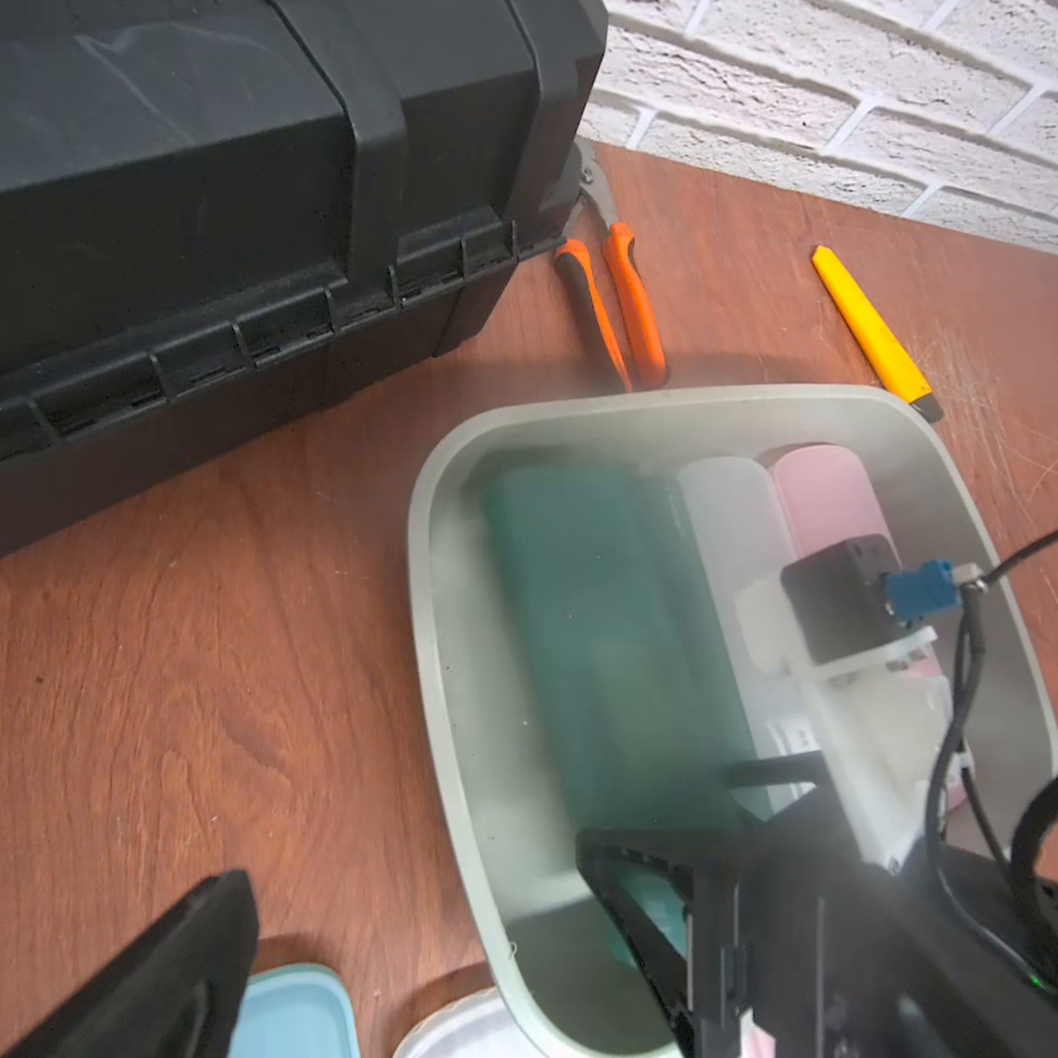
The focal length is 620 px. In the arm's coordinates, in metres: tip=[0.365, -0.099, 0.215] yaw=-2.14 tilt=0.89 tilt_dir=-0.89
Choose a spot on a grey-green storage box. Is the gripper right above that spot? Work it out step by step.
Grey-green storage box: at (432, 640)
Going straight down, the gripper lands at: (384, 824)
Offset right in the image: about 0.005 m
Offset up in the image: about 0.063 m
Image right, in the arm's axes = (cos(yaw), sin(yaw)) = (cos(-2.14), sin(-2.14)) = (-0.539, -0.842)
Image up, in the arm's axes = (-sin(yaw), cos(yaw)) = (0.842, -0.539)
Move = offset right * image right + offset up * image up = 0.005 * (-0.539, -0.842) + 0.063 * (0.842, -0.539) = (0.050, -0.038) m
Target = tip + move = (0.365, -0.099) + (0.050, -0.038) = (0.415, -0.137) m
Length of the move = sqrt(0.050^2 + (-0.038)^2) = 0.063 m
Lined up (within 0.02 m)? 0.063 >= 0.02, so no
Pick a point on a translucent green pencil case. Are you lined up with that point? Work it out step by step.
Translucent green pencil case: at (578, 618)
Going straight down, the gripper lands at: (384, 824)
Offset right in the image: about 0.081 m
Offset up in the image: about 0.085 m
Image right, in the arm's axes = (cos(yaw), sin(yaw)) = (cos(-2.14), sin(-2.14)) = (-0.539, -0.842)
Image up, in the arm's axes = (-sin(yaw), cos(yaw)) = (0.842, -0.539)
Move = offset right * image right + offset up * image up = 0.081 * (-0.539, -0.842) + 0.085 * (0.842, -0.539) = (0.028, -0.114) m
Target = tip + move = (0.365, -0.099) + (0.028, -0.114) = (0.393, -0.213) m
Length of the move = sqrt(0.028^2 + (-0.114)^2) = 0.117 m
Lined up (within 0.02 m)? 0.117 >= 0.02, so no
